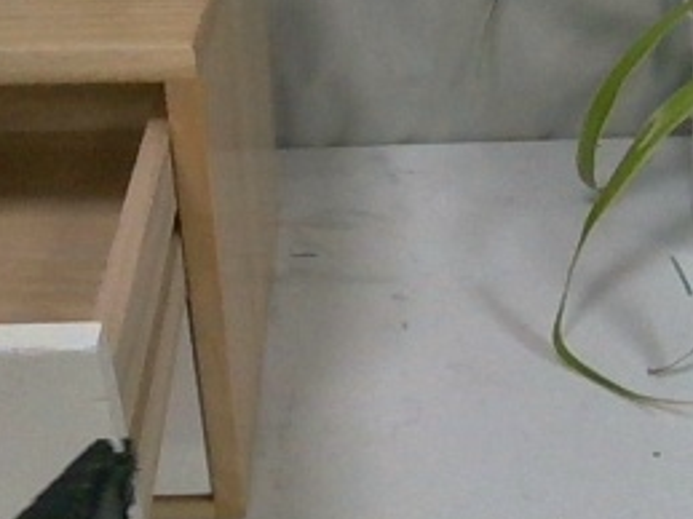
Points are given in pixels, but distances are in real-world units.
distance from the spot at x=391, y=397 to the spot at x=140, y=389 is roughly 24.7 centimetres
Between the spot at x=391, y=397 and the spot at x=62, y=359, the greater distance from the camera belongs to the spot at x=391, y=397.
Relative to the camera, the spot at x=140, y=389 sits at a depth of 27.5 centimetres.
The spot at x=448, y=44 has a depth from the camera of 66.5 centimetres.
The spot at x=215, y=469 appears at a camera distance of 42.4 centimetres.
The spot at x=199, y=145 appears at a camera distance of 33.7 centimetres.
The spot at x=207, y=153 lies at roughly 34.0 centimetres from the camera.
